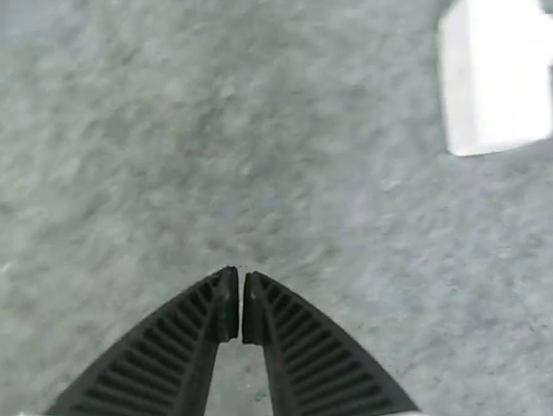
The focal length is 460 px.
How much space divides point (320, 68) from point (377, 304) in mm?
86

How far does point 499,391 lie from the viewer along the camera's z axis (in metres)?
0.160

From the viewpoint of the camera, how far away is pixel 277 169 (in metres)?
0.164

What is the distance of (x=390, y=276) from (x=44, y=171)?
0.129 meters

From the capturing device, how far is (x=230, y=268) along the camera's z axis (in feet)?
0.414

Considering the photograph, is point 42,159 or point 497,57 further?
point 42,159

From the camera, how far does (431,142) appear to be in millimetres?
163

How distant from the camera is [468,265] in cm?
16.2

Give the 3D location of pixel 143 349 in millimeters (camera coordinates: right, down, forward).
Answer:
(-28, 29, 96)

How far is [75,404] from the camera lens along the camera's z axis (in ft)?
0.256

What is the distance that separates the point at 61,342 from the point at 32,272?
27mm

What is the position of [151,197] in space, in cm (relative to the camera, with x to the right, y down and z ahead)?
(-4.5, -0.4, 16.4)

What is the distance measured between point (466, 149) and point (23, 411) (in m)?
0.177

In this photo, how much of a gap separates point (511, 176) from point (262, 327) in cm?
10.7

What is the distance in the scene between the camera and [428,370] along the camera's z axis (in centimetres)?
16.1

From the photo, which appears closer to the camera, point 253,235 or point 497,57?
point 497,57

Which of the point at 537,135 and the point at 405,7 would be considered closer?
the point at 537,135

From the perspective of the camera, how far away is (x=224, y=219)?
16.3 centimetres

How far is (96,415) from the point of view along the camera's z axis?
77 mm

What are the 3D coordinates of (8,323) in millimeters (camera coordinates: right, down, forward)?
(-95, 41, 163)
